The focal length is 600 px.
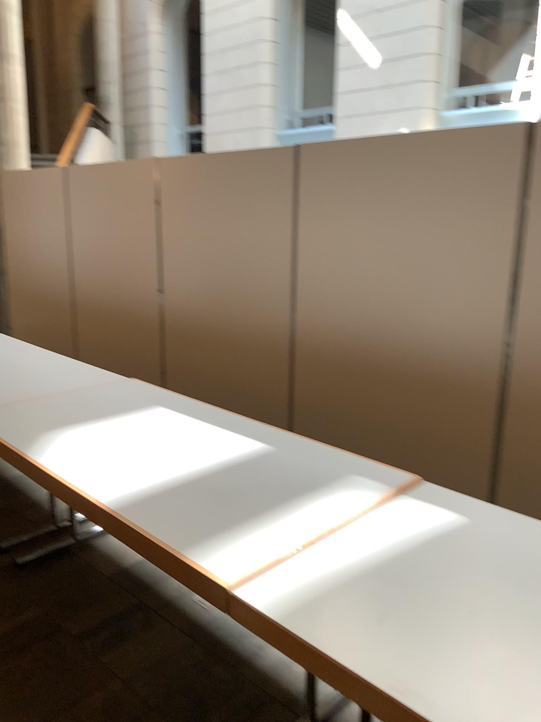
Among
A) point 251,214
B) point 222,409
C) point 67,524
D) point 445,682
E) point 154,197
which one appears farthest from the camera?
point 154,197

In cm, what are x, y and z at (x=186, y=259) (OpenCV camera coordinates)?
(-55, -62, 399)

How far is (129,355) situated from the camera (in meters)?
4.62

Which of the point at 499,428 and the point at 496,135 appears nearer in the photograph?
the point at 496,135

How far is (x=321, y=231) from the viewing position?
3.20m

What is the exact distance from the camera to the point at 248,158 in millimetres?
3502

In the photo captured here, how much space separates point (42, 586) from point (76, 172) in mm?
3272

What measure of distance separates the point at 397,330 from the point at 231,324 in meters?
1.20

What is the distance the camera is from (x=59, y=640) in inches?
88.0

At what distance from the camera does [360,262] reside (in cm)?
305

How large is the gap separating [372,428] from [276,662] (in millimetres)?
1353

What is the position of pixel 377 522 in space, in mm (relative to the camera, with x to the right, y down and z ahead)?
(301, 470, 1670)

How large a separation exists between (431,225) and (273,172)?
104cm

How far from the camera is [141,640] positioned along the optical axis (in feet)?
7.37

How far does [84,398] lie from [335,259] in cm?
144

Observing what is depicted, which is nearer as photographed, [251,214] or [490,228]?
[490,228]

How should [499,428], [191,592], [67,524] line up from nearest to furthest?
[191,592]
[499,428]
[67,524]

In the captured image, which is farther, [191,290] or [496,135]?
[191,290]

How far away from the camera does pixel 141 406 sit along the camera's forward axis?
264 cm

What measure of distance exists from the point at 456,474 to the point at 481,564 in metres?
1.43

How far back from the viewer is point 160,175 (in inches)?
159

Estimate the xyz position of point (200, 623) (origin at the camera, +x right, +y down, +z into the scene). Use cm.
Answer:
(-27, 104, 231)

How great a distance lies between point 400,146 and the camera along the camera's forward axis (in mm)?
2797
